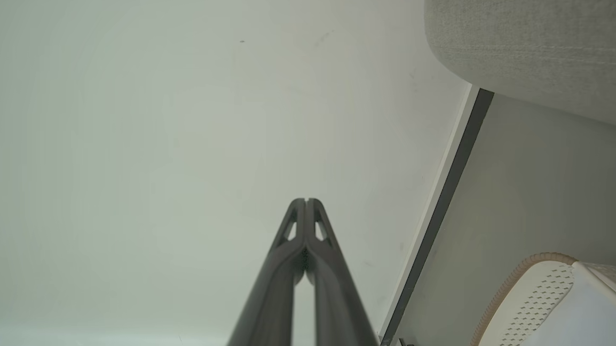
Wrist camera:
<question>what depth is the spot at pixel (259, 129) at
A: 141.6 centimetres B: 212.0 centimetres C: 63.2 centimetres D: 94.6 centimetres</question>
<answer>C</answer>
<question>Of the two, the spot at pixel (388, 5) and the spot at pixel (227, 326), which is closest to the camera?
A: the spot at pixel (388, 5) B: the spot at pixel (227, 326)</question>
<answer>A</answer>
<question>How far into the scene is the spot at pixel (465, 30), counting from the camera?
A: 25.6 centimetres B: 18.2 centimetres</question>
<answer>A</answer>
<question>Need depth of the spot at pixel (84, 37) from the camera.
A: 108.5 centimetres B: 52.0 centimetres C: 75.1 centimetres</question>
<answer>B</answer>
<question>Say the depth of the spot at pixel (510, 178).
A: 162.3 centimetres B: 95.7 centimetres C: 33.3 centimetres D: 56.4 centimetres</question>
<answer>D</answer>
